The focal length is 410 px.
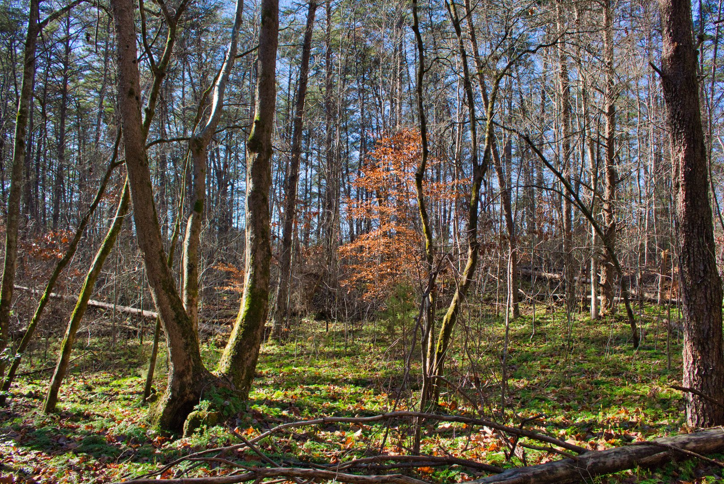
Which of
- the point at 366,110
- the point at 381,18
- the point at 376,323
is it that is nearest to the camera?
the point at 376,323

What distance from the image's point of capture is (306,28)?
12.2 meters

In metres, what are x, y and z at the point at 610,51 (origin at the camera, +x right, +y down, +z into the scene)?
(5.17, -3.96, 8.42)

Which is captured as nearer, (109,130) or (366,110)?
(109,130)

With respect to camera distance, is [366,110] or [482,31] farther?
[366,110]

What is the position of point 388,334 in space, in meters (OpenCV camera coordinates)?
(0.55, 1.88, 8.39)

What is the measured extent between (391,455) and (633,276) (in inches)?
636

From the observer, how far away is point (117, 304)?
33.5 ft

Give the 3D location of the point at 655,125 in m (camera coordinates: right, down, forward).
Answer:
(4.00, -1.59, 5.49)

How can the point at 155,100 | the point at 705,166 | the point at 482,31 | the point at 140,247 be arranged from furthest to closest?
1. the point at 482,31
2. the point at 155,100
3. the point at 140,247
4. the point at 705,166

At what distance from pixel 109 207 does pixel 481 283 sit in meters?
11.0

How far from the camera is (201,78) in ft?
51.9

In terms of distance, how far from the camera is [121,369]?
8.71m

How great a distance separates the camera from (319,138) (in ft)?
72.9

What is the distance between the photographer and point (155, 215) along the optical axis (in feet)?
15.8

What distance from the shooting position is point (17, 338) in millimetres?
9772

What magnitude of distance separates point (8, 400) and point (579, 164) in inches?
559

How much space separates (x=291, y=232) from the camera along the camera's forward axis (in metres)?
11.6

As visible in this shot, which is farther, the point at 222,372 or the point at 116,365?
the point at 116,365

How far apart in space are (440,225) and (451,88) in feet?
22.9

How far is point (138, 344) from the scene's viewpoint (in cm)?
1107

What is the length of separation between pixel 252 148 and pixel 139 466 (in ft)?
12.9

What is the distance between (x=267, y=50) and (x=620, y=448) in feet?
20.5
